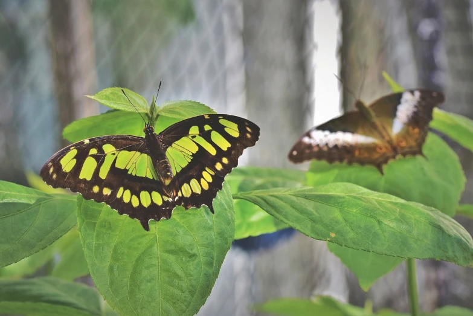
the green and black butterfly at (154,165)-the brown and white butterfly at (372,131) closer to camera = green and black butterfly
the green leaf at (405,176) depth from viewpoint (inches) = 9.3
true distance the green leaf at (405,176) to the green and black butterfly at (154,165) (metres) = 0.105
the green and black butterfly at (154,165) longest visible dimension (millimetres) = 74
